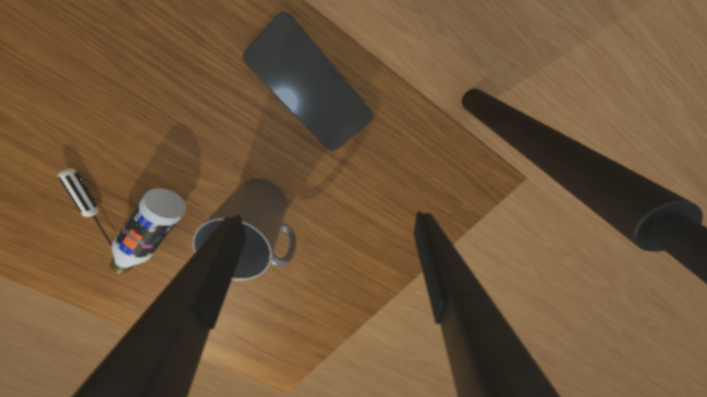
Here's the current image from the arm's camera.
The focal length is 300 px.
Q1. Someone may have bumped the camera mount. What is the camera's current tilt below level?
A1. ~60 deg

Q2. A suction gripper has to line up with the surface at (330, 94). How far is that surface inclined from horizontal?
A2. ~0 deg

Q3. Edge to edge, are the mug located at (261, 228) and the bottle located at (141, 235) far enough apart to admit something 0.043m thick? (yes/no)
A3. Yes

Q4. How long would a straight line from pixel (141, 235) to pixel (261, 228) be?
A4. ~0.205m

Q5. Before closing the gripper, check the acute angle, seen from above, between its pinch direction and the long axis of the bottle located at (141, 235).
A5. ~47 deg

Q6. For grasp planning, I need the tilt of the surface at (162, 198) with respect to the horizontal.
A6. ~90 deg

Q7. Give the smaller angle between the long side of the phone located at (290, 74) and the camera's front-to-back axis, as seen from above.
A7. ~44 deg

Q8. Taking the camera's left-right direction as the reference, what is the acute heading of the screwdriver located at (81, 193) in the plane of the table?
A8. ~83 deg

